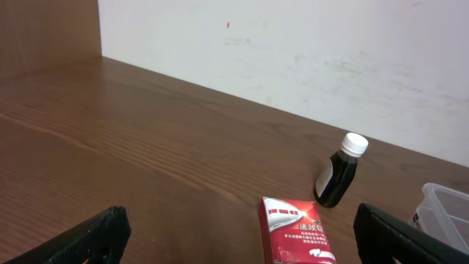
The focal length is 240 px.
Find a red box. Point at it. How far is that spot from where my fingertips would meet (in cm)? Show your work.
Where the fingertips would meet: pixel (234, 216), depth ≈ 9.5 cm
Red box: pixel (294, 235), depth ≈ 25.4 cm
Forward = object depth − fingertip depth = 25.4 − 9.5 = 15.9 cm
Right of the fingertips ≈ 6.3 cm
Down from the fingertips ≈ 7.6 cm
Distance = √(forward² + right² + down²) = √(15.9² + 6.3² + 7.6²) = 18.7 cm
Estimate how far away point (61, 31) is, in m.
0.551
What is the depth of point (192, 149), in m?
0.404
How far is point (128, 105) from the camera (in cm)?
48.5
